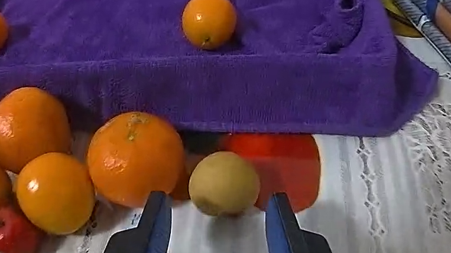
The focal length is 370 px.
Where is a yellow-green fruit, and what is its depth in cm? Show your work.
Pixel: (224, 184)
Endpoints: (188, 184), (260, 184)
Span in pixels = 260 - 188 = 72 px
Physical span ≈ 2.8 cm
Distance = focal length * physical span / span in pixels = 370 * 2.8 / 72 = 14.4 cm
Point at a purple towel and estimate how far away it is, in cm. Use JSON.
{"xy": [152, 5], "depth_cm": 25.6}
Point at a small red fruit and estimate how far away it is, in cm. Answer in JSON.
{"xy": [13, 230], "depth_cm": 12.9}
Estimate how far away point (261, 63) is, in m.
0.155
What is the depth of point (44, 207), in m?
0.131
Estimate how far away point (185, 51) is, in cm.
21.5
